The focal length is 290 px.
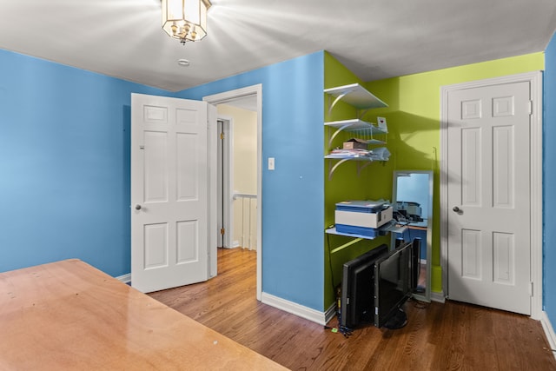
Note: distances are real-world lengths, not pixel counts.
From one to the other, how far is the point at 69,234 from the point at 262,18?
268cm

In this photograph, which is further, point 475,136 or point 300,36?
point 475,136

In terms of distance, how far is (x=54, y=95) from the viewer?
2703 millimetres

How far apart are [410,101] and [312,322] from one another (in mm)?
2416

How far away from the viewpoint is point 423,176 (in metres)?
2.96

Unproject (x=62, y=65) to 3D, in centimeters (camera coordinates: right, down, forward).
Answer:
(-206, -115, 274)

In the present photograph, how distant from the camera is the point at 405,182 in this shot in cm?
304

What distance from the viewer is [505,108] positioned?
102 inches

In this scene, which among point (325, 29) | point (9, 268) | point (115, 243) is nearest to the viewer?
point (325, 29)

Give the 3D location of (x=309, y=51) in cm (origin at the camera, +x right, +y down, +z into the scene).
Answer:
(27, -114, 245)

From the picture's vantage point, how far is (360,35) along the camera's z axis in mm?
2164

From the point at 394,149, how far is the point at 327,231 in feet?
4.49

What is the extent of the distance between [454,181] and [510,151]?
1.65ft

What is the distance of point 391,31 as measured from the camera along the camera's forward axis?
2111mm

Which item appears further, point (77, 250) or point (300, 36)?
point (77, 250)

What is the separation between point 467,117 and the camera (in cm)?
276

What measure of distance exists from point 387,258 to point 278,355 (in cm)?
108

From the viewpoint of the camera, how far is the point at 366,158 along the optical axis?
2469 millimetres

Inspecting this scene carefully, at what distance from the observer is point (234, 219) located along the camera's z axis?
4832mm

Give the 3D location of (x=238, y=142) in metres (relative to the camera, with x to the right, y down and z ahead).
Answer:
(-0.68, -0.73, 4.91)

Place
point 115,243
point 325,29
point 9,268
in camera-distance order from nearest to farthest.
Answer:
point 325,29 → point 9,268 → point 115,243

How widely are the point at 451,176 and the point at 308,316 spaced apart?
1938 millimetres
